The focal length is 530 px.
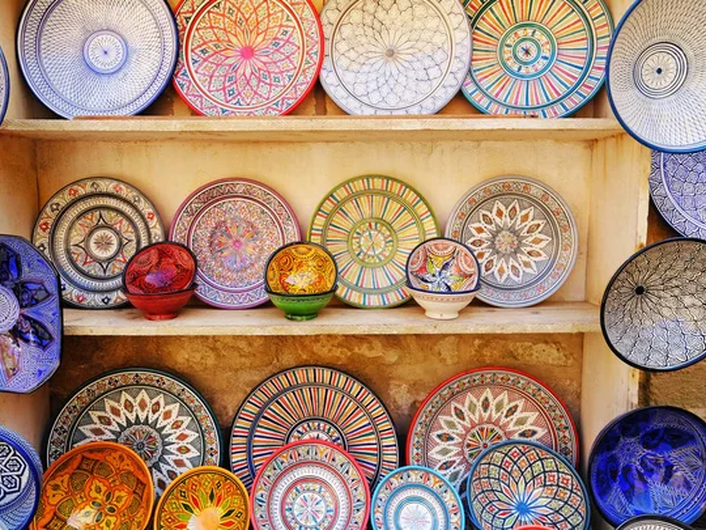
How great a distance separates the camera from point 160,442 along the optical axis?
5.12ft

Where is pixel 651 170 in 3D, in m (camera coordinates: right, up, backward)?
(0.84, 0.27, -1.52)

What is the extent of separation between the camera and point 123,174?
1576 mm

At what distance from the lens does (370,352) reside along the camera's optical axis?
1.65 meters

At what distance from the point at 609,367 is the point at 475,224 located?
1.76 feet

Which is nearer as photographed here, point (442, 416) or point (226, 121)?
point (226, 121)

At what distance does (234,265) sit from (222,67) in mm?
563

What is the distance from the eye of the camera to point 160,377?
1571 millimetres

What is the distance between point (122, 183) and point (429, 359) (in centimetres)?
106

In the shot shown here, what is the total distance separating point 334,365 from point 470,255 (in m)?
0.54

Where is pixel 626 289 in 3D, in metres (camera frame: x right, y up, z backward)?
(0.70, -0.06, -1.38)

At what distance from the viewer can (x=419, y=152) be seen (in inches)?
62.6

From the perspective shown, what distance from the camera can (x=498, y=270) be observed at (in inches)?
61.7

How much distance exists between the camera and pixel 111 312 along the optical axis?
4.89 ft

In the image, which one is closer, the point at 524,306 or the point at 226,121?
the point at 226,121

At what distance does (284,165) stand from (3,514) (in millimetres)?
1166

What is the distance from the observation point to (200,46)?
149 centimetres

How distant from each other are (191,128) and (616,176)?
112 centimetres

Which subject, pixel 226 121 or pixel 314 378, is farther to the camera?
pixel 314 378

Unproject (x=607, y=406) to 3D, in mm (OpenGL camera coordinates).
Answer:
(701, -390, -1483)

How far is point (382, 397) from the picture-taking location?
1667 mm
